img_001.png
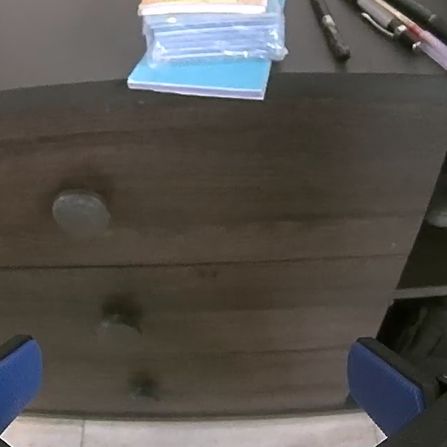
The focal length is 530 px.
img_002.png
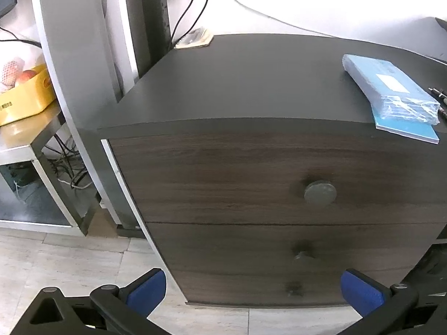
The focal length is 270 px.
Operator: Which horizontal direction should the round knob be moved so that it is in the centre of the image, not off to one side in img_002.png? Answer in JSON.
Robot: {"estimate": "left"}
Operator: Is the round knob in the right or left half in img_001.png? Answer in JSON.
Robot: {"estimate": "left"}
